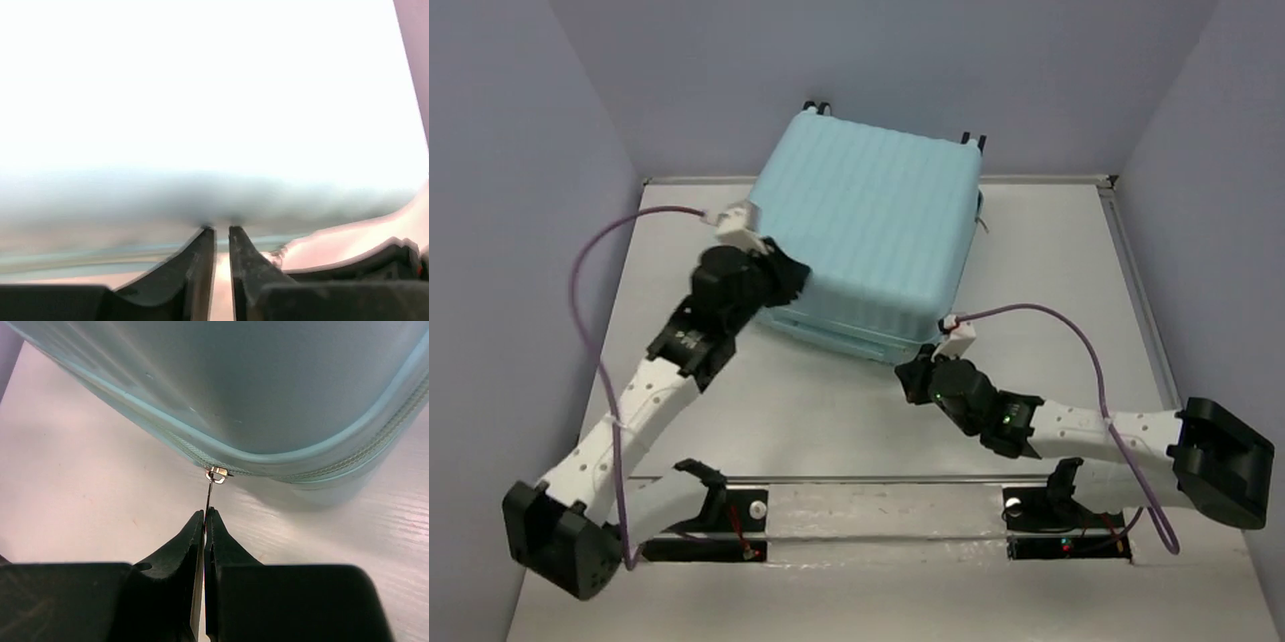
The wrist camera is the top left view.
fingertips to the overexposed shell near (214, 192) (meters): 0.03
